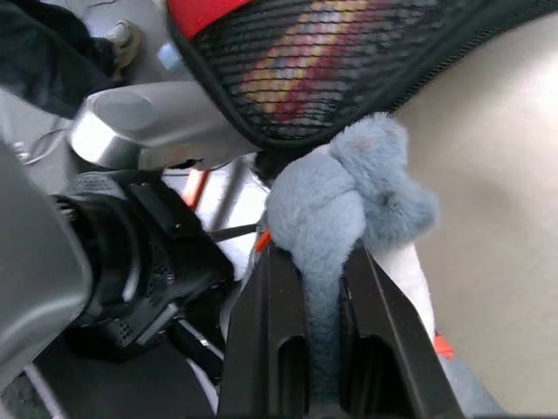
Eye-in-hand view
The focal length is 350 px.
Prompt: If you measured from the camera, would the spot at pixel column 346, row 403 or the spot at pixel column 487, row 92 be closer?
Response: The spot at pixel column 346, row 403.

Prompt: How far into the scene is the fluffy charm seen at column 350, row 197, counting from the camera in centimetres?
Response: 8.1 cm.

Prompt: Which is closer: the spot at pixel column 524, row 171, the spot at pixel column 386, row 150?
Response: The spot at pixel column 386, row 150.

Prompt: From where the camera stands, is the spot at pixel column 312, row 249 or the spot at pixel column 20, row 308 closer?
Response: The spot at pixel column 312, row 249.

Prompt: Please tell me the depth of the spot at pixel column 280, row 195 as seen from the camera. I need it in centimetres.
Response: 8.4 cm.

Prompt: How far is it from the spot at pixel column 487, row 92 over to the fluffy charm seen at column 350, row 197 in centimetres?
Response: 12.0 cm.

